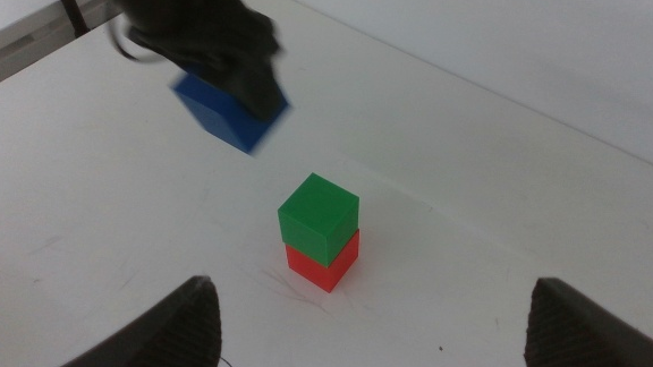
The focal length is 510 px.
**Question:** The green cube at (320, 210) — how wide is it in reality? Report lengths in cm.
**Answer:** 6.6 cm

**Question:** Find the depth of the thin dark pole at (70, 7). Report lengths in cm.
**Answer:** 77.1 cm

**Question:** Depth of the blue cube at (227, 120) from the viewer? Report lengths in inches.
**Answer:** 12.7 in

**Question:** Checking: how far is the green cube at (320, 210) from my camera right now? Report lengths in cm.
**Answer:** 42.6 cm

